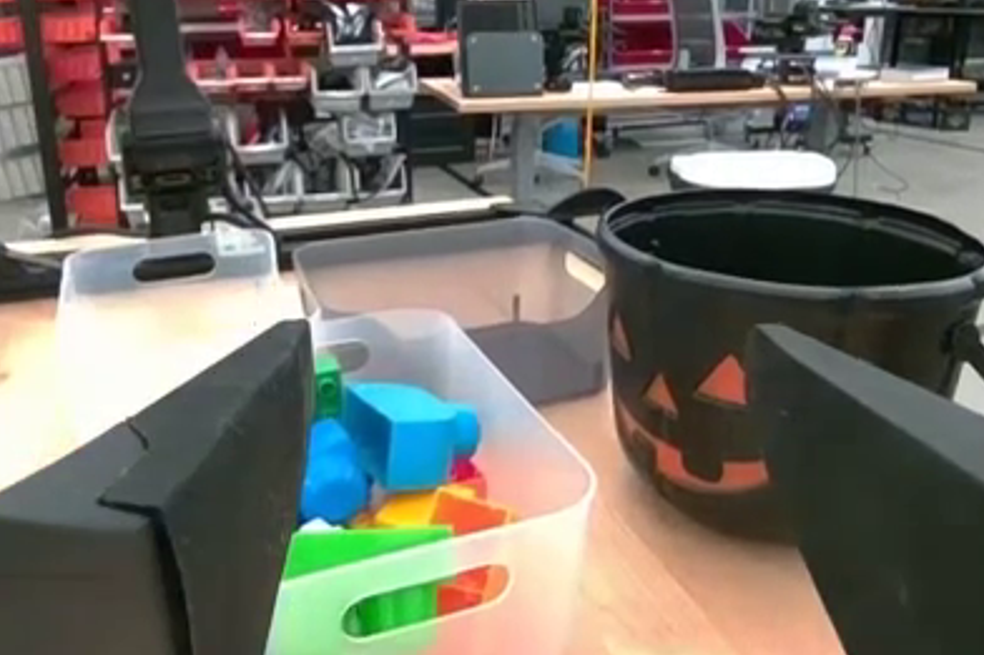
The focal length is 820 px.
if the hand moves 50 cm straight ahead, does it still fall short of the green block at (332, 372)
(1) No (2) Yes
(1) No
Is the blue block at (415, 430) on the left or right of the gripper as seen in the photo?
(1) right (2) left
(2) left
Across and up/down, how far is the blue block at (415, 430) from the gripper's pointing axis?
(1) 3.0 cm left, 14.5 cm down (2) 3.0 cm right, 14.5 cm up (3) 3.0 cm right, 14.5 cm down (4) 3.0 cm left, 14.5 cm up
(1) 3.0 cm left, 14.5 cm down
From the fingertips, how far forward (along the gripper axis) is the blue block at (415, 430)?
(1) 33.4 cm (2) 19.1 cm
(2) 19.1 cm
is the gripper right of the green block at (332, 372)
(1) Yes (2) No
(1) Yes
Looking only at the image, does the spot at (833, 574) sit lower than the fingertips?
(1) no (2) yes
(2) yes
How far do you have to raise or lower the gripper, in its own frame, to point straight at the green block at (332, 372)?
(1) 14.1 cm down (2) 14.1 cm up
(1) 14.1 cm down
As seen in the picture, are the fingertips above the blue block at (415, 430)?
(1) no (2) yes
(2) yes
